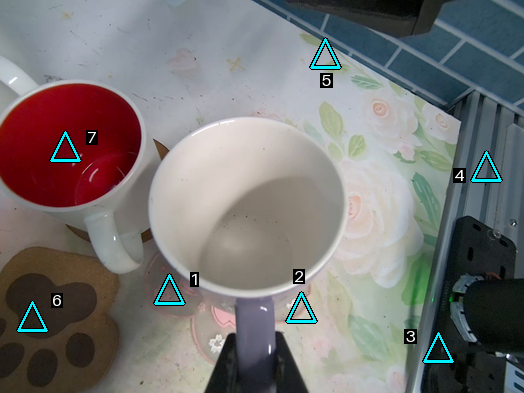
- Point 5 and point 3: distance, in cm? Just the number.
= 36.6
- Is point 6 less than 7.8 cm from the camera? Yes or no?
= no
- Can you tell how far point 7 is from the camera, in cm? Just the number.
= 17.0
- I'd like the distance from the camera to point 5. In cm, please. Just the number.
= 34.3
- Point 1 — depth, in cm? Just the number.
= 19.3
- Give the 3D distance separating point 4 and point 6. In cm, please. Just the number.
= 53.3
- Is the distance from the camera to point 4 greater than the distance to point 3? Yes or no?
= yes
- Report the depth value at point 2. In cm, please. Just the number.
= 20.9
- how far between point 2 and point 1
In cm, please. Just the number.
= 12.7
